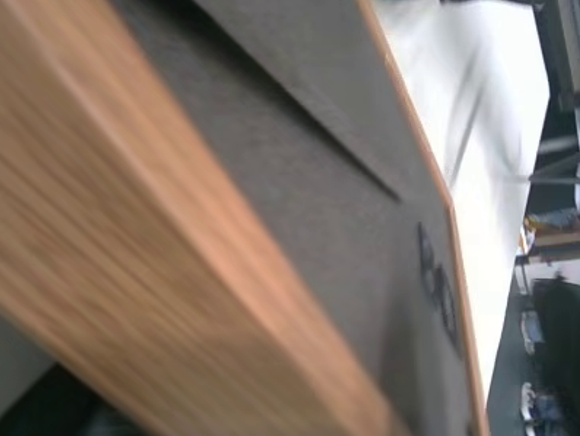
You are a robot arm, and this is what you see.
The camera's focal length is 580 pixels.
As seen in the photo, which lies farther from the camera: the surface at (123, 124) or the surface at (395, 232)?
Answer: the surface at (395, 232)
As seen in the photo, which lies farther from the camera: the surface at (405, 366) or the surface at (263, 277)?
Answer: the surface at (405, 366)
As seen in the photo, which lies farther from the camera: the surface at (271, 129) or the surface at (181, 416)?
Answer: the surface at (271, 129)
